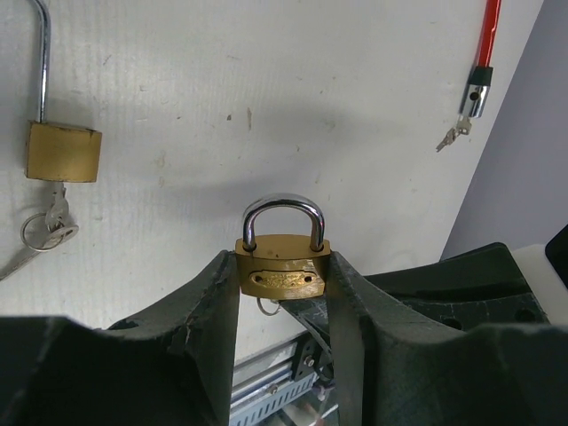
the surface at (x=280, y=377) depth value = 0.418 m
the surface at (x=228, y=114) camera distance = 0.227 m
closest between the surface at (x=107, y=378) and the surface at (x=444, y=176) = The surface at (x=107, y=378)
the surface at (x=28, y=306) depth from viewpoint = 0.190 m
distance from camera to the surface at (x=461, y=32) = 0.378 m
d(the surface at (x=107, y=378), the surface at (x=28, y=306)) = 0.192 m
estimated depth of the surface at (x=328, y=50) = 0.262 m
